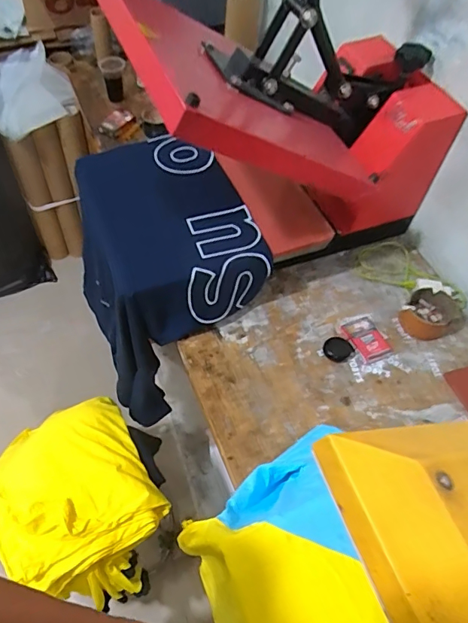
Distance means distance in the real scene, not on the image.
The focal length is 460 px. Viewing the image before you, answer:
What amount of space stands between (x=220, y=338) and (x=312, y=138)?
1.285 feet

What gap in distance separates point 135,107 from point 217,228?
2.386 feet

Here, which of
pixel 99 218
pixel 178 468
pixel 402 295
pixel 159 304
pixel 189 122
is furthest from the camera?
pixel 178 468

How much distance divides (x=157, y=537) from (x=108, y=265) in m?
0.85

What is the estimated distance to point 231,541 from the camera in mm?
534

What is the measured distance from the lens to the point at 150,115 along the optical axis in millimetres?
1365

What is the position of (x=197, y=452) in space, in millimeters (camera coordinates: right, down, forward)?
(-118, 457, 1450)

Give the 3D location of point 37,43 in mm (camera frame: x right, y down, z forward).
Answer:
(-707, -948, 1721)

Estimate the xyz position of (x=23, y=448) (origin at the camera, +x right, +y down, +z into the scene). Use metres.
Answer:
(-0.490, 0.319, 1.000)

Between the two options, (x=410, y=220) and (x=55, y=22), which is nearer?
(x=410, y=220)

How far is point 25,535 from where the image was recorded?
0.82m

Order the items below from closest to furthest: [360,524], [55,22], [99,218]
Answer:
1. [360,524]
2. [99,218]
3. [55,22]

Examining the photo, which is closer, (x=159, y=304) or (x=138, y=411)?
(x=159, y=304)

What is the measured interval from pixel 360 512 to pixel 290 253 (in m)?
0.58

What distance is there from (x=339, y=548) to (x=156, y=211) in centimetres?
77.4

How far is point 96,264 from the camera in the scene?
42.25 inches

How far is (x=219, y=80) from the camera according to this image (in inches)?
32.19

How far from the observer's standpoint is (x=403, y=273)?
39.07 inches

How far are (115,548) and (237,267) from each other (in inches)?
23.00

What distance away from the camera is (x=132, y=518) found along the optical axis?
33.81 inches

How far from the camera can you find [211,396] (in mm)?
789

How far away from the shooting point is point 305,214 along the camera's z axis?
944mm

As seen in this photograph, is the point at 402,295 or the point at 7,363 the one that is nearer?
the point at 402,295
